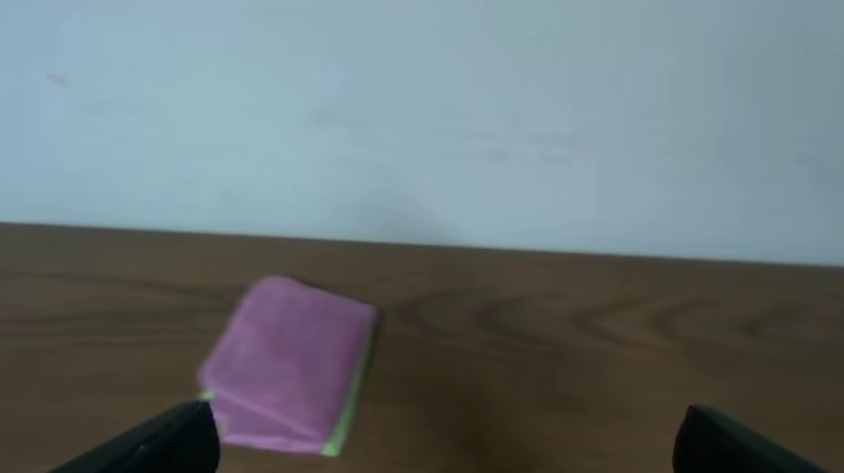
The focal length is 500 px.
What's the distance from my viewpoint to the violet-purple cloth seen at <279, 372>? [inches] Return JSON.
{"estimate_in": 16.7}
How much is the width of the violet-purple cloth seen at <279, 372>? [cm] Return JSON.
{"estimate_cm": 12.4}
